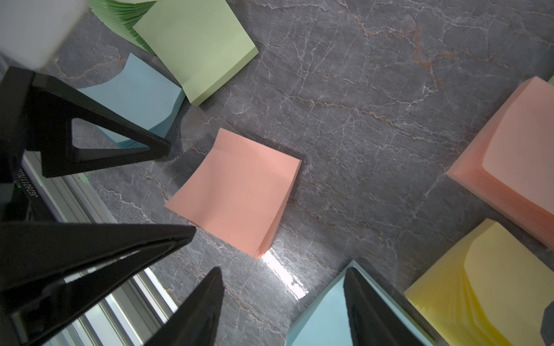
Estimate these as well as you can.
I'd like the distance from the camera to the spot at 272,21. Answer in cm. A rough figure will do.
~18 centimetres.
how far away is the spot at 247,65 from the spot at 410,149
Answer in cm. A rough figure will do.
~16 centimetres.
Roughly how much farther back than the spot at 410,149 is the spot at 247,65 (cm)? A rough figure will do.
~3 centimetres.
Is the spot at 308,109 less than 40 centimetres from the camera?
Yes.
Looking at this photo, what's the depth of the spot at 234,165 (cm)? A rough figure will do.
~17 centimetres.
